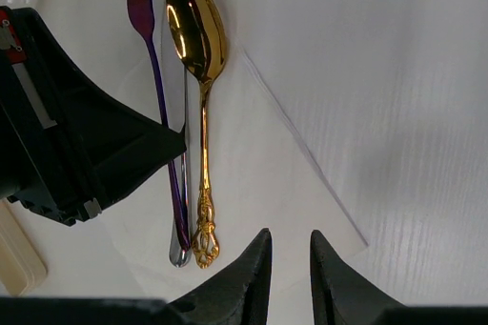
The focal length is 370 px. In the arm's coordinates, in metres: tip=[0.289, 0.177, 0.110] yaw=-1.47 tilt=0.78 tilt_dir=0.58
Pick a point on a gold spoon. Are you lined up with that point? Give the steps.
Gold spoon: at (194, 21)
Where the gripper would land, going straight down: (355, 194)
Offset right in the picture: about -0.096 m
Offset up in the picture: about 0.104 m
Picture right, in the arm's axes = (cos(yaw), sin(yaw)) = (cos(-1.47), sin(-1.47)) = (0.101, -0.995)
Picture up, in the arm's axes = (-sin(yaw), cos(yaw)) = (0.995, 0.101)
Move = offset right * picture right + offset up * picture up = -0.096 * (0.101, -0.995) + 0.104 * (0.995, 0.101) = (0.094, 0.106) m
Goal = tip + move = (0.289, 0.177) + (0.094, 0.106) = (0.383, 0.283) m
Length of the move = sqrt(0.094^2 + 0.106^2) = 0.142 m
Lined up (within 0.02 m)? 0.142 >= 0.02, so no
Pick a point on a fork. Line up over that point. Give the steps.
Fork: at (139, 1)
Where the gripper would land, going straight down: (355, 194)
Offset right in the picture: about -0.158 m
Offset up in the picture: about 0.128 m
Picture right, in the arm's axes = (cos(yaw), sin(yaw)) = (cos(-1.47), sin(-1.47)) = (0.101, -0.995)
Picture up, in the arm's axes = (-sin(yaw), cos(yaw)) = (0.995, 0.101)
Move = offset right * picture right + offset up * picture up = -0.158 * (0.101, -0.995) + 0.128 * (0.995, 0.101) = (0.111, 0.170) m
Goal = tip + move = (0.289, 0.177) + (0.111, 0.170) = (0.400, 0.347) m
Length of the move = sqrt(0.111^2 + 0.170^2) = 0.203 m
Lined up already (within 0.02 m)? 0.203 >= 0.02, so no
